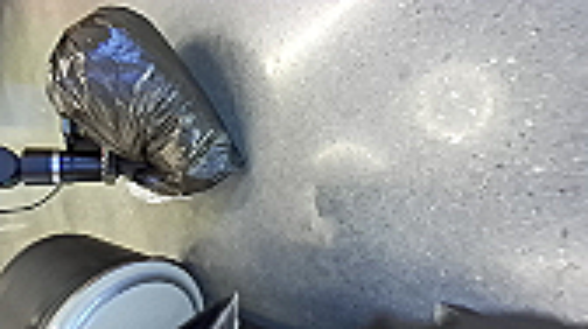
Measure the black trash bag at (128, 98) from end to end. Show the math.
Physical size: about 29.3 cm
Opposite edges: (73, 24), (197, 189)
Size in pixels = sqrt((197 - 73)^2 + (189 - 24)^2) = 206 px
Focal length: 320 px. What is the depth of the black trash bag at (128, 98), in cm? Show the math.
Distance = focal length * physical size / size in pixels = 320 * 29.3 / 206 = 45.5 cm
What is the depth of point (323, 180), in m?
0.445
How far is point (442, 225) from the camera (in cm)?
35.5
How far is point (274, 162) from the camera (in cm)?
49.6
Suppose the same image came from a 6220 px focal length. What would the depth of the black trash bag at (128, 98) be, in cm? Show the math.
Distance = focal length * physical size / size in pixels = 6220 * 29.3 / 206 = 884.7 cm
